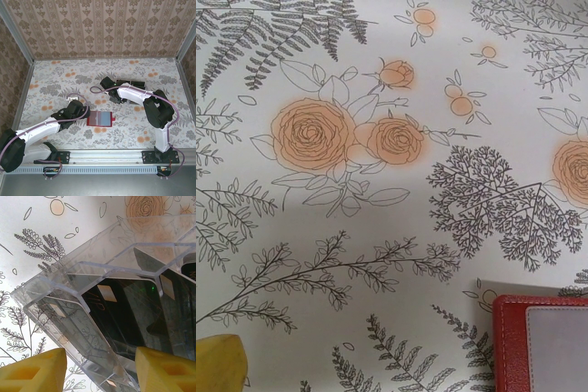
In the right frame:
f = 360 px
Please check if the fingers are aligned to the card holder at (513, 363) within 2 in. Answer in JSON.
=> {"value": false}
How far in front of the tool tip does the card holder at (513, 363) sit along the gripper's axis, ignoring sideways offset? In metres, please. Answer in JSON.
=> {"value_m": 0.039}
